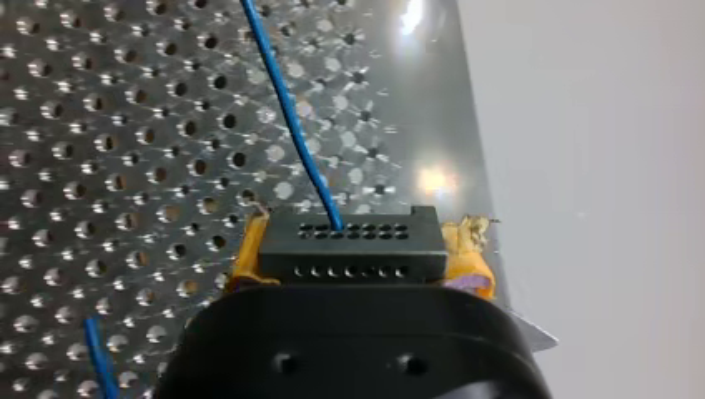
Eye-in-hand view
**camera to the spot at (10,98) distance pls
Report lengths in mm. A rough figure will do. Number only.**
256

**In the actual world, the spot at (318,206) is how far from the spot at (394,62) (mm)? A rough figure will do. Number only.**
92

**Where along the depth axis is the spot at (374,201), counting from the camera (mm)? A rough figure will do. Number only.**
287

